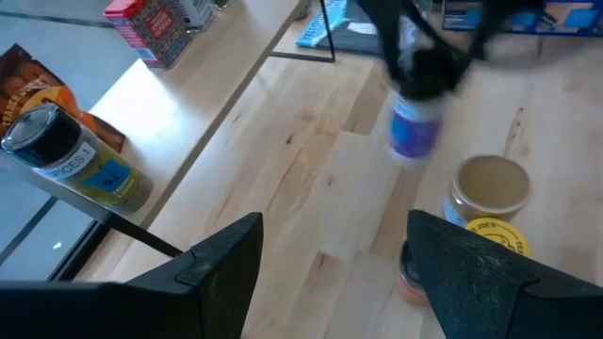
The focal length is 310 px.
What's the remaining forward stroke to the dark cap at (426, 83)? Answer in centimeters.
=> roughly 13.4 cm
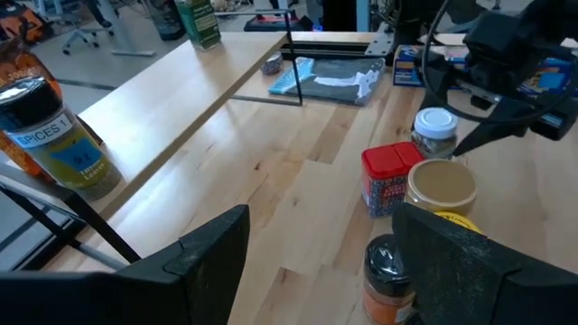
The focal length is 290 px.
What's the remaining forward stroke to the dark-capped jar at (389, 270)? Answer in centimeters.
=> roughly 8.6 cm
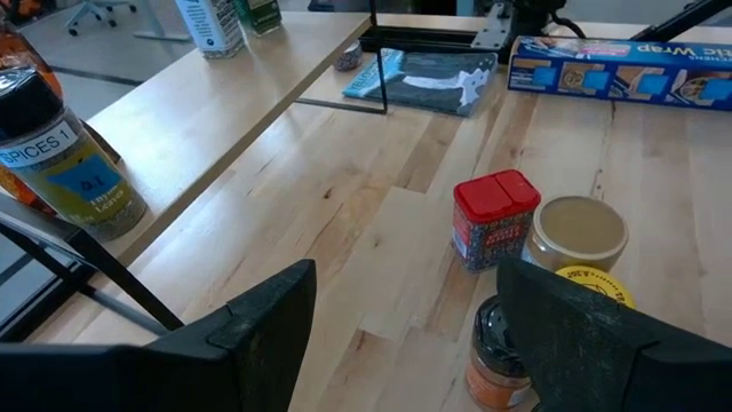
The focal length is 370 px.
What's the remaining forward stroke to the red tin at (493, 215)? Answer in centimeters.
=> roughly 19.3 cm
